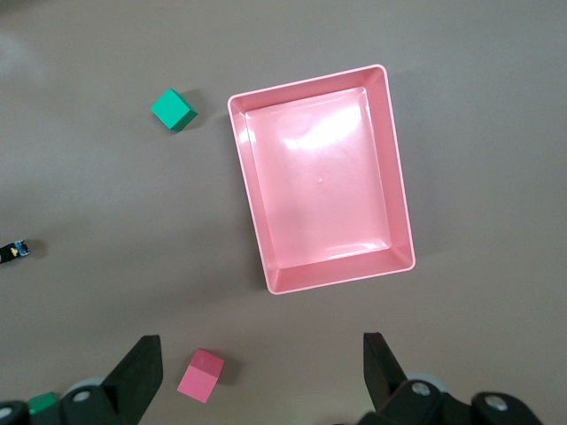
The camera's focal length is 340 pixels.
Work out how far point x=216, y=149 is from the camera's viewpoint. I need it in centimeters. Digits only.
Answer: 62
How much distance lies between point x=434, y=42 and point x=216, y=149, point to point? I need it in centimeters. Digits only.
Answer: 42
Tell me the depth offset from point x=113, y=80 to point x=206, y=405. I need it in centimeters. Digits only.
Answer: 11
distance from camera to point x=76, y=197? I need it in centimeters. Digits only.
Answer: 65
20 centimetres: is point x=434, y=42 farther than that from the camera?
Answer: yes
